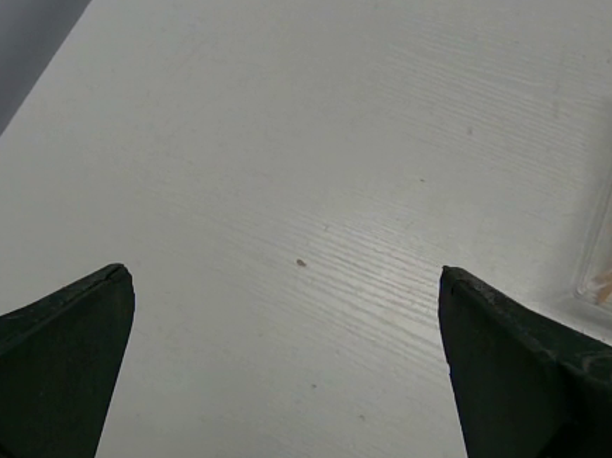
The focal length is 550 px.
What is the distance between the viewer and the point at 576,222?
1.204 ft

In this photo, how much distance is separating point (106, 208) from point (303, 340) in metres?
0.169

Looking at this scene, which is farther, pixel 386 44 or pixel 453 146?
pixel 386 44

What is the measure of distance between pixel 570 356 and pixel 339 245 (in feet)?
0.945

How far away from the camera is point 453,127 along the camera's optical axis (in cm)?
39.3

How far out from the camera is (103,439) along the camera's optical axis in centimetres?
34.5

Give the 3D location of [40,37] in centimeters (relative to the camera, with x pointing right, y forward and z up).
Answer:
(-22.4, 45.7, 16.2)

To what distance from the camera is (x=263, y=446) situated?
338 mm

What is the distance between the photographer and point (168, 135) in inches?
16.00

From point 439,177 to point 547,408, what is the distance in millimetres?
311

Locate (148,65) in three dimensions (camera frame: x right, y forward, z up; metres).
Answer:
(-0.123, 0.426, 0.128)

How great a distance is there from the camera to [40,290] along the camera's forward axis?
1.238 ft

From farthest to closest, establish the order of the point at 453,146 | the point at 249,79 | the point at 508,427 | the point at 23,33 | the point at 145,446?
the point at 23,33 → the point at 249,79 → the point at 453,146 → the point at 145,446 → the point at 508,427

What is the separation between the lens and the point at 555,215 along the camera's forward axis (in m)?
0.369

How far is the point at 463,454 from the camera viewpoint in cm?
32.9

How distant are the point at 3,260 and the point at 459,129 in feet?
1.100

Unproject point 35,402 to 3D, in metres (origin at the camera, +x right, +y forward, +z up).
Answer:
(-0.048, 0.098, -0.031)

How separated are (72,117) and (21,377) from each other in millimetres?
367

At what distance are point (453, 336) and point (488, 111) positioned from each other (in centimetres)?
29.8

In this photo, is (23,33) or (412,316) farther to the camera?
(23,33)

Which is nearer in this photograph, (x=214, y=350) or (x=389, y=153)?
(x=214, y=350)

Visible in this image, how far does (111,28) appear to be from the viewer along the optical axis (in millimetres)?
440

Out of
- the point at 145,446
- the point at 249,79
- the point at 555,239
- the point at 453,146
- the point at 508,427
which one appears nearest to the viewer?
the point at 508,427
